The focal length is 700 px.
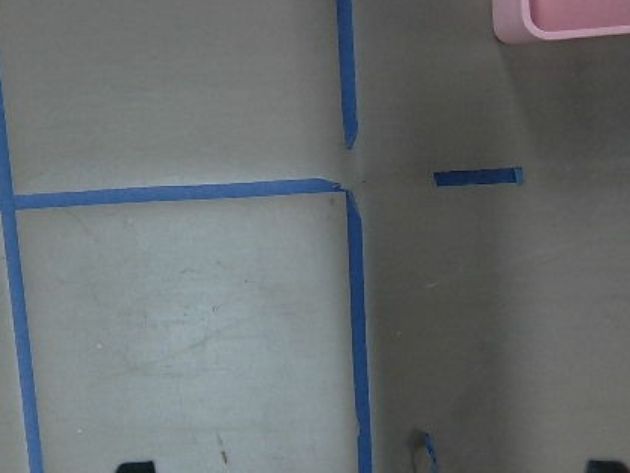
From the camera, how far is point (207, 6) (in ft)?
1.53

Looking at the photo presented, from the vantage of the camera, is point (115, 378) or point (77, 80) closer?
point (77, 80)

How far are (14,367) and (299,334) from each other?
0.21m

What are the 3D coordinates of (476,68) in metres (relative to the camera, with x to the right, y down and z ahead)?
(0.109, -0.113, 0.469)

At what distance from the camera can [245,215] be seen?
48.8cm

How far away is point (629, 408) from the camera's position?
0.50 metres

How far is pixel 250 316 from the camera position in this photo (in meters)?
0.50

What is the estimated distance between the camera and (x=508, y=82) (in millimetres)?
470

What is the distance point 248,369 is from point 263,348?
0.063 feet

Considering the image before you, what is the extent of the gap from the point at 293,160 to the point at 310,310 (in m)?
0.11

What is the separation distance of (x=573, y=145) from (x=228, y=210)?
241 mm

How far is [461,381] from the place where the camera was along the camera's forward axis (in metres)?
0.50

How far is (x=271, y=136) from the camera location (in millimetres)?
479

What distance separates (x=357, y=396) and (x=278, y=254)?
0.12 m

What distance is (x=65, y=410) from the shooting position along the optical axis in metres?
0.51

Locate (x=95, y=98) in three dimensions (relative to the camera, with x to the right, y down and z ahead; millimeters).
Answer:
(-149, -94, 478)

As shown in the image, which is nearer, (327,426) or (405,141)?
(405,141)

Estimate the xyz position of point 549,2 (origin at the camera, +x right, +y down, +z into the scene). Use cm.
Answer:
(15.5, -15.5, 46.0)

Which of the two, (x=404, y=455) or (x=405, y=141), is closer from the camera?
(x=405, y=141)

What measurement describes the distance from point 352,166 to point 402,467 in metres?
0.22

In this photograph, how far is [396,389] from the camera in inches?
19.89
